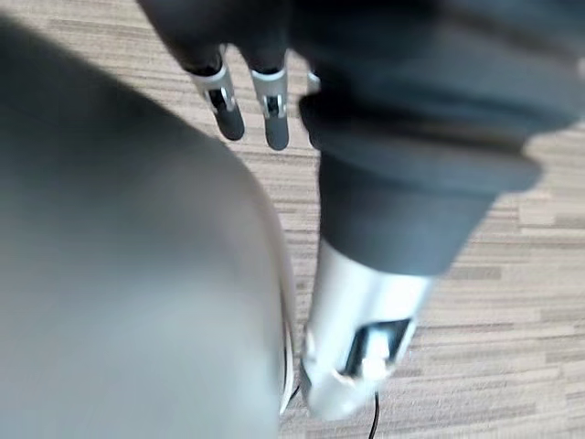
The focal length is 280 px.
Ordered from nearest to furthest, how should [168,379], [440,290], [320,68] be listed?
[320,68] < [168,379] < [440,290]

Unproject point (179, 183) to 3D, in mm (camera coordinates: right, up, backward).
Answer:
(-44, 19, -105)

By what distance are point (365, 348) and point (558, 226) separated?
892 millimetres

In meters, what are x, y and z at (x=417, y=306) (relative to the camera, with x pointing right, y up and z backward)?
(0.032, -0.019, -0.078)

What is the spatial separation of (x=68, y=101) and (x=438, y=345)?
693 mm

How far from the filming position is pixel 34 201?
7.2 cm

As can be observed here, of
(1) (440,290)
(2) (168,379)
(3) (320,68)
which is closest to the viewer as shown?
(3) (320,68)

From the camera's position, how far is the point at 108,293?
79 millimetres

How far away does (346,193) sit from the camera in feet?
0.224

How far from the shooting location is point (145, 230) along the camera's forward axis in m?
0.091

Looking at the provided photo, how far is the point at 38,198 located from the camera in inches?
2.86

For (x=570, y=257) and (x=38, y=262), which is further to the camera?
(x=570, y=257)

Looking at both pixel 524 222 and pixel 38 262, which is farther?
pixel 524 222

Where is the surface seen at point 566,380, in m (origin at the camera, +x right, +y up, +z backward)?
(0.610, -0.329, -0.647)

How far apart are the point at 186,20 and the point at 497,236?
785 millimetres

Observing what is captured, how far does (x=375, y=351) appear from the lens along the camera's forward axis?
82 mm

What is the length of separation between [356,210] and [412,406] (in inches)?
25.57

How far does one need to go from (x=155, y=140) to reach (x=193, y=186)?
0.78 inches

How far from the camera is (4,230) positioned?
67 millimetres

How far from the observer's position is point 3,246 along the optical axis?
66 mm

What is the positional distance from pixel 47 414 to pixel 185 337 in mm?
36

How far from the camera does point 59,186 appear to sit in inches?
3.01

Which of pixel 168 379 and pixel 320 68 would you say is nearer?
pixel 320 68
